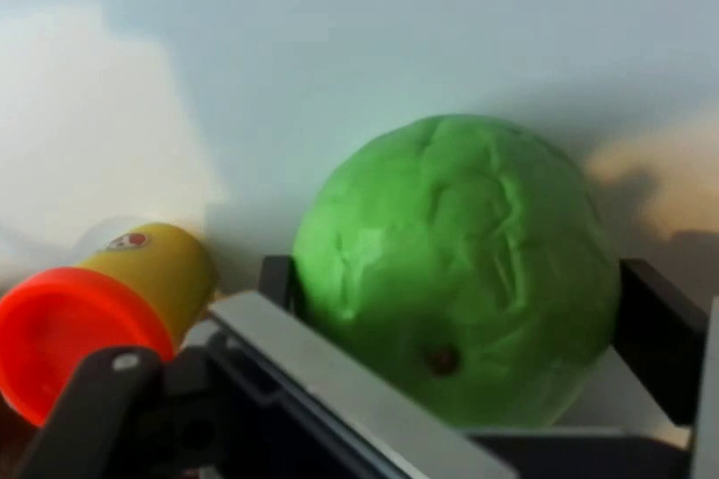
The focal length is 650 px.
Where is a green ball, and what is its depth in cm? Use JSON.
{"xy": [462, 253], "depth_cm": 12.8}
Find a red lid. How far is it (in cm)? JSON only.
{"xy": [73, 332], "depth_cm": 17.4}
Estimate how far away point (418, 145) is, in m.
0.145
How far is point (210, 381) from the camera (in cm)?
11.1
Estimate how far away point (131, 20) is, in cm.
19.5
